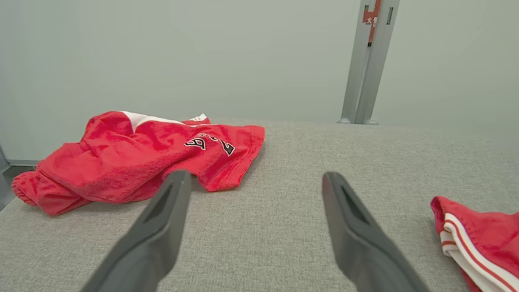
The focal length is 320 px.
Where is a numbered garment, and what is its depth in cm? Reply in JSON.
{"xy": [111, 169], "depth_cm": 29.7}
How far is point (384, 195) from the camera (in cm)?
32.5
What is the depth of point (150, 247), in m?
0.076
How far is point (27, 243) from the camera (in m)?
0.285
